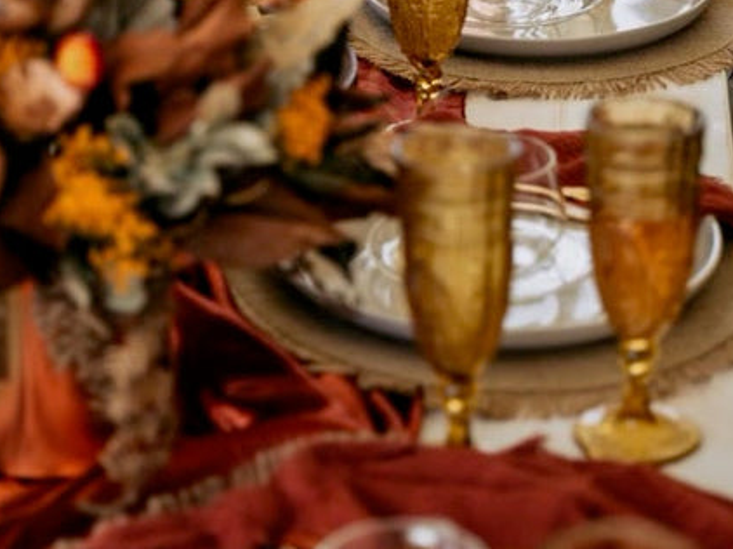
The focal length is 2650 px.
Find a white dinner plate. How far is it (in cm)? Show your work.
Pixel: (523, 317)
Opposite edges: (287, 278), (697, 289)
Span in pixels = √((697 - 287)² + (289 - 278)²) = 410 px
Real span ≈ 26.4 cm
Distance from the camera = focal length · real span / span in pixels = 2650 · 26.4 / 410 = 170.6 cm
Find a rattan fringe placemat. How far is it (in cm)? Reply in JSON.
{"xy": [561, 372], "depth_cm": 165.2}
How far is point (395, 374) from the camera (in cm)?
165.3
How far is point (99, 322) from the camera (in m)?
1.522
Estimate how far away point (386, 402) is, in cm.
163.0
